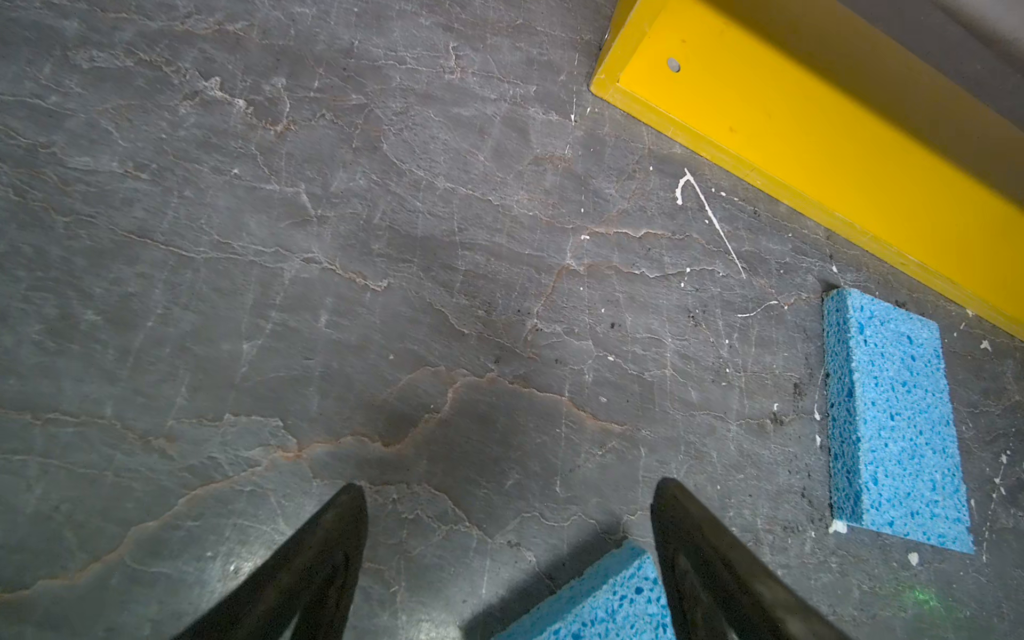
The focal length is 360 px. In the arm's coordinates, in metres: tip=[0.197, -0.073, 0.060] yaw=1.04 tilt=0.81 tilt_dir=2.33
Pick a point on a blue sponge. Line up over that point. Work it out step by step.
Blue sponge: pixel (897, 476)
Spot straight below the gripper: (470, 481)
Error right in the image ≈ 0.219 m
Error up in the image ≈ -0.006 m
Image right, in the arm's axes = (cos(yaw), sin(yaw)) = (cos(1.04), sin(1.04)) = (0.506, 0.862)
Image up, in the arm's axes = (-sin(yaw), cos(yaw)) = (-0.862, 0.506)
Move = error right · image right + error up · image up = 0.219 · (0.506, 0.862) + (-0.006) · (-0.862, 0.506) = (0.116, 0.186) m
Goal = tip + move = (0.197, -0.073) + (0.116, 0.186) = (0.313, 0.113) m
Length of the move = √(0.116² + 0.186²) = 0.219 m
Lined up before moving (within 0.02 m)? 0.219 ≥ 0.02, so no
